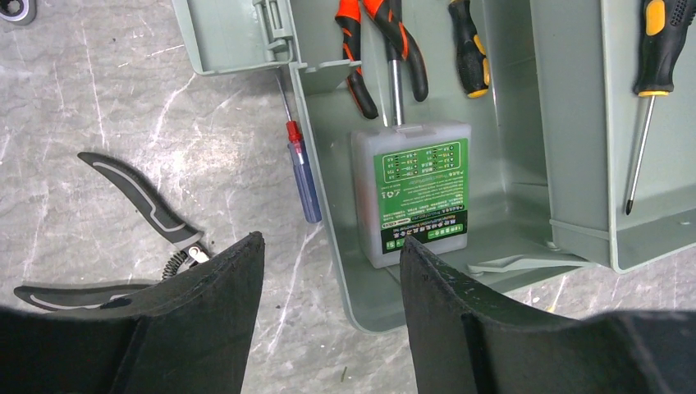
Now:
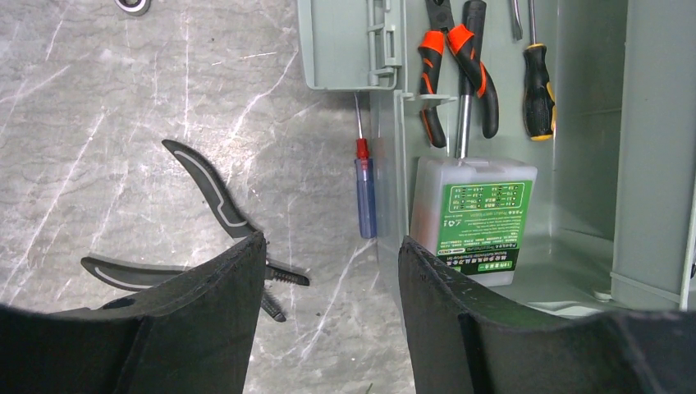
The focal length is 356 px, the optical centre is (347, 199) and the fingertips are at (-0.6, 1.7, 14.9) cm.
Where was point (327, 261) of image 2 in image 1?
[278, 251]
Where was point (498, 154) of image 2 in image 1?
[437, 117]
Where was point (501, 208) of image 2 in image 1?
[439, 171]
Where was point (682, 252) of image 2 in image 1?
[605, 188]
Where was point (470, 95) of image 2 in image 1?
[397, 60]
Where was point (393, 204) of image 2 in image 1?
[315, 183]
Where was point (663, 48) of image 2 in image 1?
out of view
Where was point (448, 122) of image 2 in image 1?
[380, 91]
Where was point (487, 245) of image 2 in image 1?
[432, 211]
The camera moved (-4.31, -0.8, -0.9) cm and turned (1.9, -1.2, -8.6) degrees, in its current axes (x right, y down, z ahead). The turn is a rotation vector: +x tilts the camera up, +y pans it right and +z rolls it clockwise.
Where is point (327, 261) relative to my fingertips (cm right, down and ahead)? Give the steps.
Same point in image 1: (278, 251)
Lens distortion: small
Corrected for the turn = (278, 251) rotated by (-1.9, 1.2, 8.6) degrees = (277, 252)
Disparity in x = 277 - 327 = -50 px
Pixels from centre = 277 - 347 = -70 px
Depth = (focal length × move right - pixels from centre × move ahead) / disparity = (356 × (-4.31) - (-70) × (-0.9)) / (-50) = (-1534.36 - 63) / (-50) = -1597.36 / (-50) = 31.9 cm
Right of the camera = (x - centre x) × depth / focal length = (327 - 347) × 31.9 / 356 = -1.8 cm
Down from the camera = (y - centre y) × depth / focal length = (261 - 199) × 31.9 / 356 = 5.6 cm
Offset = (right, down, depth) - fingertips = (-1.8, 5.6, 31.9) - (-0.6, 1.7, 14.9) = (-1.2, 3.9, 17.0) cm
If I closed now, would that point be between the fingertips? no
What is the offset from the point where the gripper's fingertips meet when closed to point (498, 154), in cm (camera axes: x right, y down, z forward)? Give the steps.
Same point in image 1: (437, 117)
Lens distortion: small
Corrected for the turn = (437, 117) rotated by (-1.9, 1.2, 8.6) degrees = (455, 144)
Disparity in x = 455 - 498 = -43 px
Pixels from centre = 455 - 347 = 108 px
Depth = (focal length × move right - pixels from centre × move ahead) / disparity = (356 × (-4.31) - 108 × (-0.9)) / (-43) = (-1534.36 - (-97.2)) / (-43) = -1437.16 / (-43) = 33.4 cm
Right of the camera ≈ 14.3 cm
Down from the camera ≈ -4.2 cm
Offset = (right, down, depth) - fingertips = (14.3, -4.2, 33.4) - (-0.6, 1.7, 14.9) = (14.9, -5.9, 18.5) cm
If I closed now, would that point be between the fingertips? no
